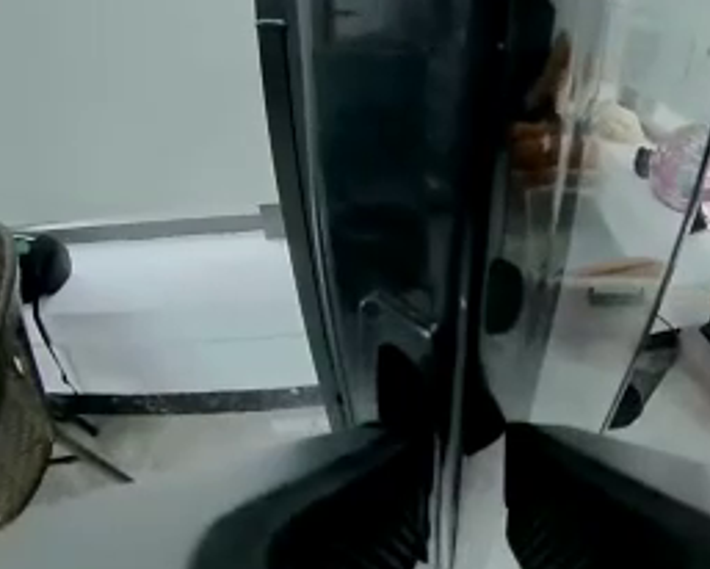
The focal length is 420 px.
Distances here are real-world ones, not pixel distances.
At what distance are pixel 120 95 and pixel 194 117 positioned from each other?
0.168 metres

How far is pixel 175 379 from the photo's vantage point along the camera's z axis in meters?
1.020

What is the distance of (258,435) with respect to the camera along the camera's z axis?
1058 millimetres

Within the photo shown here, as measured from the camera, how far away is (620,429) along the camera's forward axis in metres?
0.890

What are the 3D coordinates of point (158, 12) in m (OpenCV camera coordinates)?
(-0.407, -0.503, 0.708)

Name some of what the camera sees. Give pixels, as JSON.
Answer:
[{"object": "open door", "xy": [415, 84]}]

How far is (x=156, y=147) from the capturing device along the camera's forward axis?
0.898m

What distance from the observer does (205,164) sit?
36.66 inches

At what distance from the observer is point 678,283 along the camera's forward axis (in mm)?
865

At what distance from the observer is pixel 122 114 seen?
2.761 ft

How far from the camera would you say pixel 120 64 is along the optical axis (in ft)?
2.528

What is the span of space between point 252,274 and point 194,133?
0.330m

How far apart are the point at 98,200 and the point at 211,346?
0.452 m

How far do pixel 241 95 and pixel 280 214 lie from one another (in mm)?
284

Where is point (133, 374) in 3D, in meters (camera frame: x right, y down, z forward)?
(-0.538, 0.221, 1.010)
